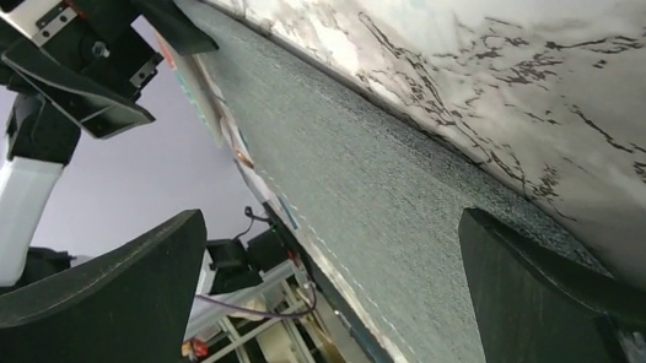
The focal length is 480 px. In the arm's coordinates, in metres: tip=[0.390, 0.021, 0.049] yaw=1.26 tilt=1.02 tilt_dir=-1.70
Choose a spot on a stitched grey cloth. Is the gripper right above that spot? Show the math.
Stitched grey cloth: pixel (381, 194)
Spot straight below the gripper: (420, 168)
Offset right in the image ≈ -0.022 m
Offset up in the image ≈ -0.058 m
Image right, in the arm's axes = (cos(yaw), sin(yaw)) = (cos(1.26), sin(1.26)) = (0.306, 0.952)
Image up, in the arm's axes = (-sin(yaw), cos(yaw)) = (-0.952, 0.306)
Move = offset right * image right + offset up * image up = -0.022 * (0.306, 0.952) + (-0.058) * (-0.952, 0.306) = (0.048, -0.039) m
New position = tip + move = (0.390, 0.021) + (0.048, -0.039) = (0.438, -0.018) m
Length of the move = sqrt(0.048^2 + (-0.039)^2) = 0.062 m
Lined up (within 0.02 m)? 0.062 >= 0.02, so no
